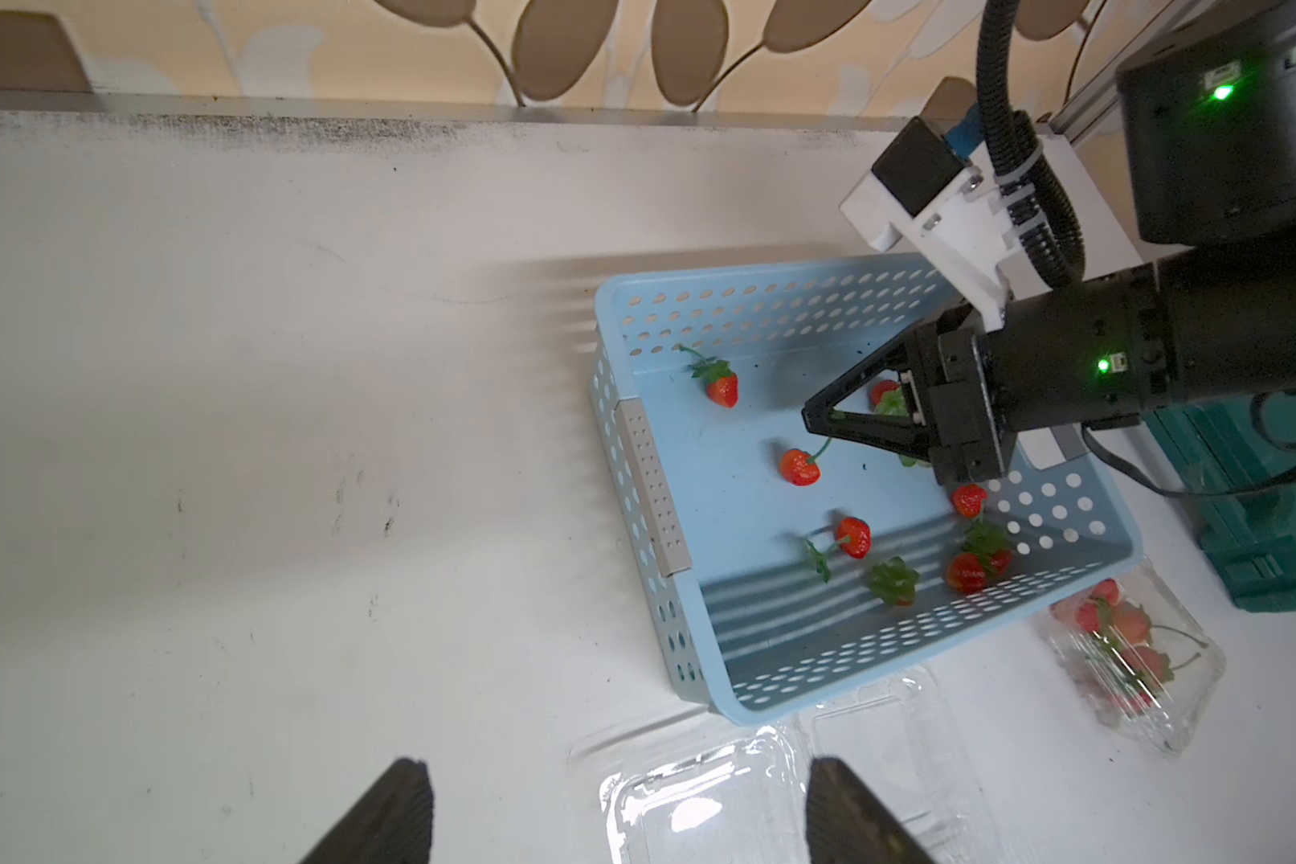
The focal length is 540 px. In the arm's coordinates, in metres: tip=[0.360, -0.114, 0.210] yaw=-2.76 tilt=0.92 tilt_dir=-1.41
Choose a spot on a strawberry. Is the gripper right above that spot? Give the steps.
Strawberry: pixel (800, 466)
Where the gripper would land: (510, 752)
Error right in the image ≈ 0.172 m
Error up in the image ≈ 0.157 m
Image right, in the arm's axes = (cos(yaw), sin(yaw)) = (cos(-2.76), sin(-2.76)) = (-0.928, -0.372)
Image up, in the arm's axes = (-sin(yaw), cos(yaw)) = (0.372, -0.928)
Move = error right * image right + error up * image up = 0.172 * (-0.928, -0.372) + 0.157 * (0.372, -0.928) = (-0.101, -0.210) m
Goal = tip + move = (0.360, -0.114) + (-0.101, -0.210) = (0.259, -0.324) m
Distance to move = sqrt((-0.101)^2 + (-0.210)^2) = 0.233 m
Lined up (within 0.02 m)? 0.233 >= 0.02, so no
